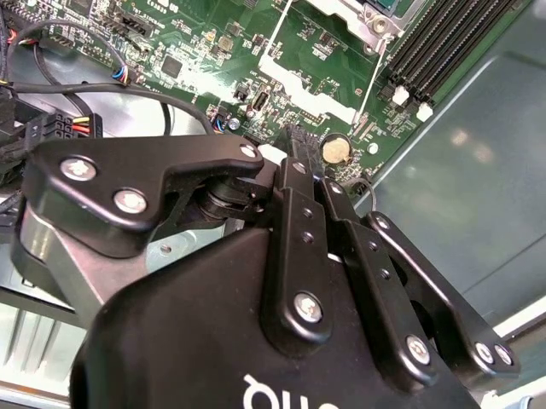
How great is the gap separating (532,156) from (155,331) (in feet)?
0.578

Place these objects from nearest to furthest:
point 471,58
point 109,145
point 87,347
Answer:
point 87,347, point 109,145, point 471,58

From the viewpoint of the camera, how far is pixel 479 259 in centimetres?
15.5

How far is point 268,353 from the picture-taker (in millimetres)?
63

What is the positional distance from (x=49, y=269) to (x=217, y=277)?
3.9 centimetres

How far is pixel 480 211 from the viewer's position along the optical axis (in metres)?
0.166

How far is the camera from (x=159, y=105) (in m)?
0.242

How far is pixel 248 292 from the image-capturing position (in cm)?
7.2

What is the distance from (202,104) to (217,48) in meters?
0.038

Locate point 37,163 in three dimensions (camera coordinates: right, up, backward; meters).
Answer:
(-0.047, 0.008, -0.067)

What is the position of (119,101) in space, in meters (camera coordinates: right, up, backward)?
(-0.109, 0.073, -0.243)

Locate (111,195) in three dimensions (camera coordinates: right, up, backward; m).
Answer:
(-0.033, 0.002, -0.070)

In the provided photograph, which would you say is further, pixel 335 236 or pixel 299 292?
pixel 335 236

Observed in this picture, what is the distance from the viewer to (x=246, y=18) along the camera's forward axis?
0.200 metres

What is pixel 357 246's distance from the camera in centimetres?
9.7

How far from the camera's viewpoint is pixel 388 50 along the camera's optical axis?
209mm

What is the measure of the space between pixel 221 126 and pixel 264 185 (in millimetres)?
131

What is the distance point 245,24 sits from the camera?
0.201 metres

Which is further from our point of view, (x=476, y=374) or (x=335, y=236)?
(x=335, y=236)

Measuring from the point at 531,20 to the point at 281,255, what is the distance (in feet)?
0.714

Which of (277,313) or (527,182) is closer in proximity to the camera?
(277,313)

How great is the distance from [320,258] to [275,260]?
12mm

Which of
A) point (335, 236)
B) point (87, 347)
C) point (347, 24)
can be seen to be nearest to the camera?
point (87, 347)
